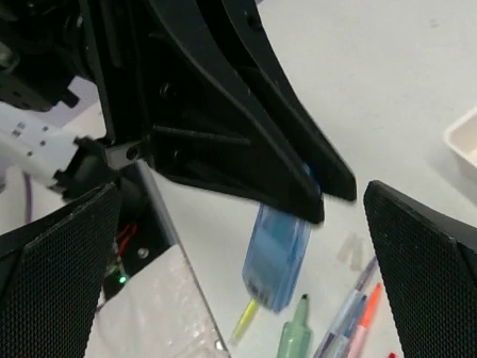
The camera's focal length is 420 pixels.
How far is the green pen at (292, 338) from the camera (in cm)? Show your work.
Real span ≈ 2.7 cm
Edge pixels: (281, 336), (308, 341)
Span in pixels = √((308 - 281)² + (341 - 336)²) = 27 px
Depth = focal length · real span / span in pixels = 420 · 2.7 / 27 = 42.0 cm
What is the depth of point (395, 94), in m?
0.543
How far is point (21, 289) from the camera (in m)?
0.084
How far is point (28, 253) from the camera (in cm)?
8.7
